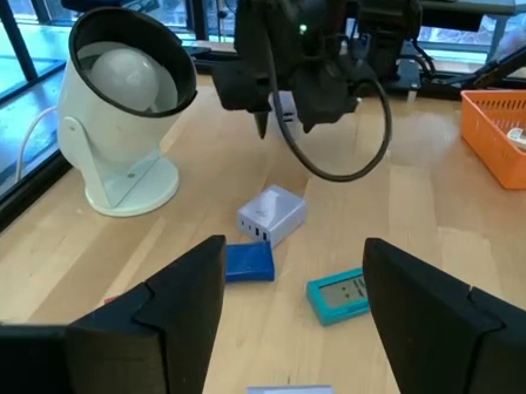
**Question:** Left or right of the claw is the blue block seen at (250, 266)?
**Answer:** left

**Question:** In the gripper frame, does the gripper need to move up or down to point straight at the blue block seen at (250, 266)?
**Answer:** down

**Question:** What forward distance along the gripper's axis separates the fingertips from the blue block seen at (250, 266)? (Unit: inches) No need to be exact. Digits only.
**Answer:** 7

